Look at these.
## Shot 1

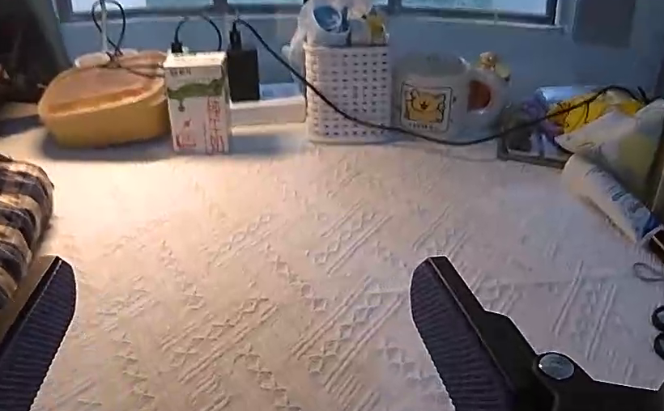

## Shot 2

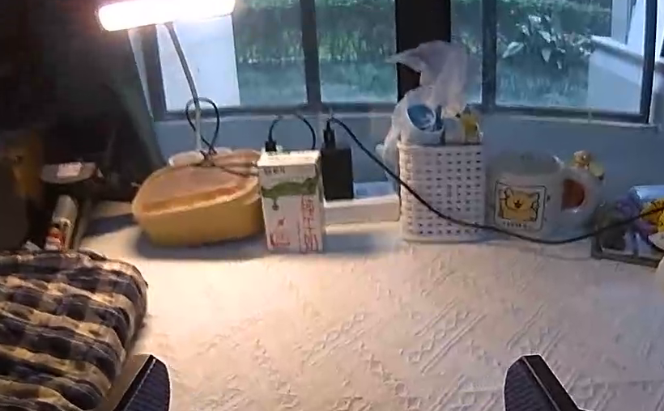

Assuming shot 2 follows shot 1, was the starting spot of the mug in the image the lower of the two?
no
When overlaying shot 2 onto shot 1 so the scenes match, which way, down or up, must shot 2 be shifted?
up
